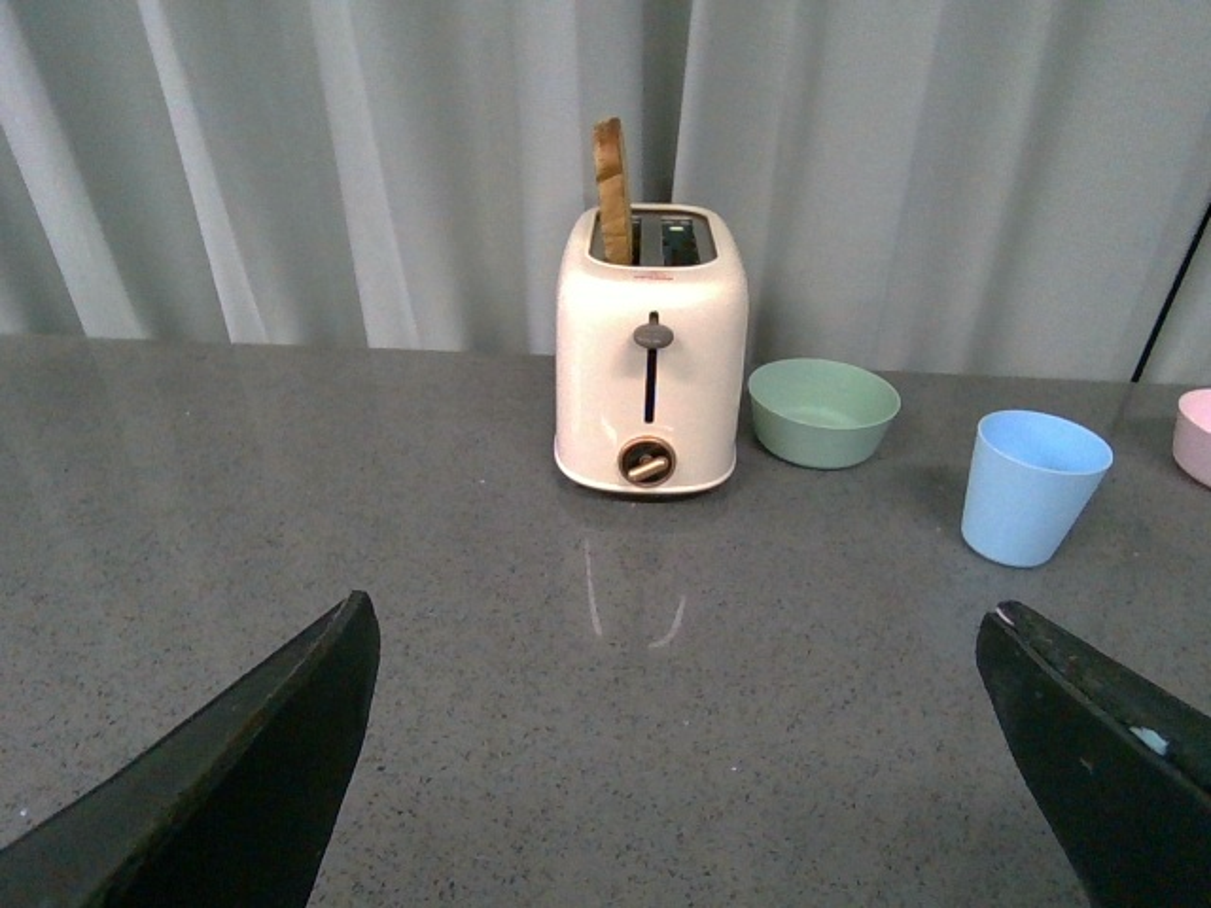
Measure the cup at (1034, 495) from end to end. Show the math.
Actual size: about 10.5 cm
Edges: (1021, 566), (1050, 415)
Size in pixels = sqrt((1050 - 1021)^2 + (566 - 415)^2) = 154 px
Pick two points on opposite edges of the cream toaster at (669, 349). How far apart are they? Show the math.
Actual size: about 12.5 cm
Edges: (556, 348), (743, 351)
Size in pixels = sqrt((743 - 556)^2 + (351 - 348)^2) = 187 px
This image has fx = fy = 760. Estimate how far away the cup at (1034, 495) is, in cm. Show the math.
Distance = focal length * actual size / size in pixels = 760 * 10.5 / 154 = 51.8 cm
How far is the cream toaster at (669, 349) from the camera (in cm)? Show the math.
Distance = focal length * actual size / size in pixels = 760 * 12.5 / 187 = 50.8 cm
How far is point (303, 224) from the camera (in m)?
0.739
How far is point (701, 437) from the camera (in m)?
0.520
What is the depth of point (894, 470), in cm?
60.3
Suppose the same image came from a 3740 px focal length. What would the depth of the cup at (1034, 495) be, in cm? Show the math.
Distance = focal length * actual size / size in pixels = 3740 * 10.5 / 154 = 255.0 cm
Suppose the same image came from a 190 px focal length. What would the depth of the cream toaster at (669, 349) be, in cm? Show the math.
Distance = focal length * actual size / size in pixels = 190 * 12.5 / 187 = 12.7 cm
